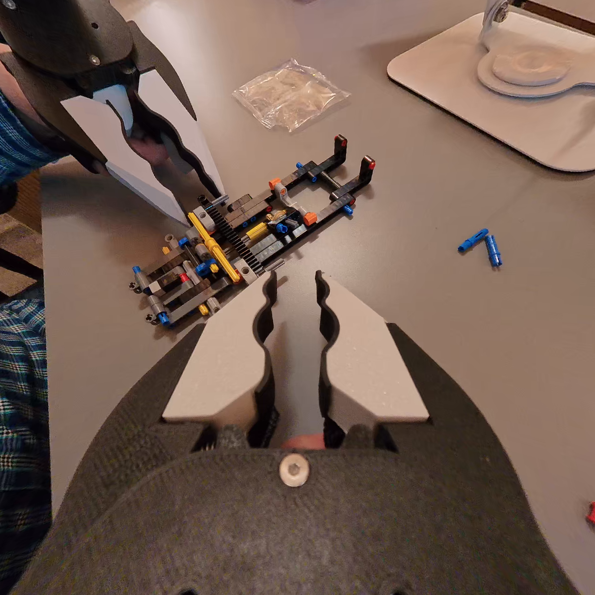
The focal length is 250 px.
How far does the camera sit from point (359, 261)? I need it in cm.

~18.6 centimeters

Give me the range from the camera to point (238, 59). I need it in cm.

~33.3 centimeters

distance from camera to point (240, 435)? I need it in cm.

~5.8 centimeters

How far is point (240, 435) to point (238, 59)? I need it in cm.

~44.9 centimeters

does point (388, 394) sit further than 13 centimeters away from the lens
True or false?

false

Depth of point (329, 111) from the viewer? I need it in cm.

~26.3 centimeters

